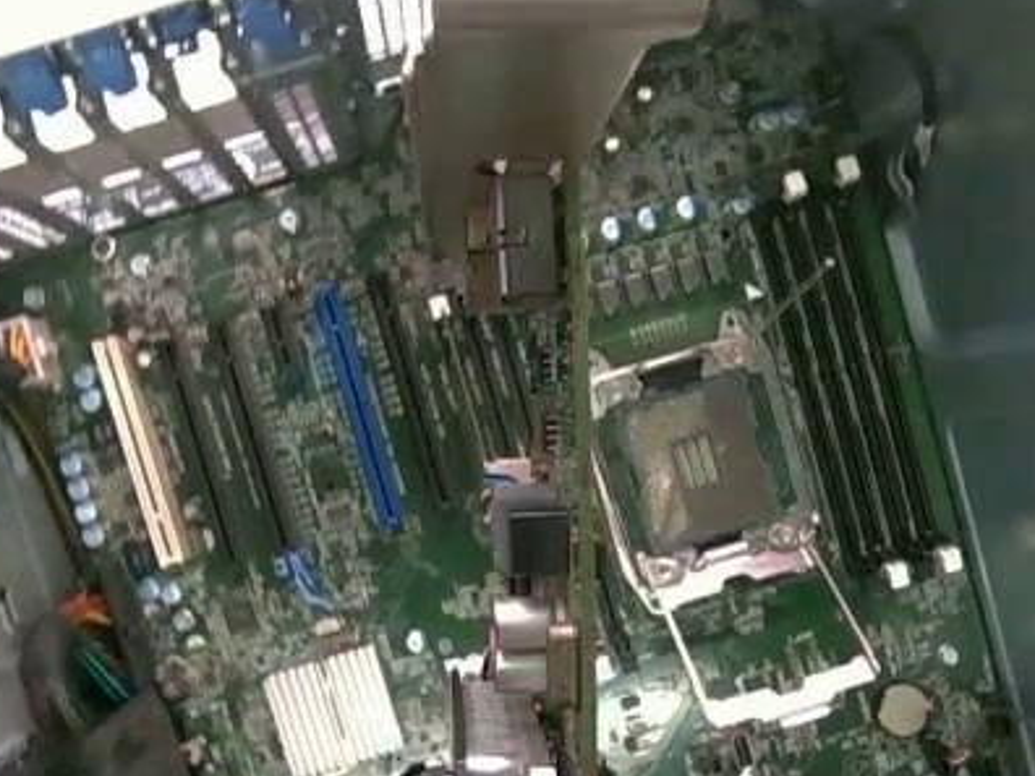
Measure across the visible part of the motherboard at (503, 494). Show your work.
True size ≈ 31.0 cm
Edges: (116, 616), (914, 366)
Size in the image = √((914 − 116)² + (616 − 366)²) = 836 px
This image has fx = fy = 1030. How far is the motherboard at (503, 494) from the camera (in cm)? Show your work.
Depth = focal length × true size / size in the image = 1030 × 31.0 / 836 = 38.2 cm
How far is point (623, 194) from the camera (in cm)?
38.2
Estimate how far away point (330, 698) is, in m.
0.39
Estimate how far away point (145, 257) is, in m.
0.38
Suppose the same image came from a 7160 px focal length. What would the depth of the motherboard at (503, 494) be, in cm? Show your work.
Depth = focal length × true size / size in the image = 7160 × 31.0 / 836 = 265.5 cm
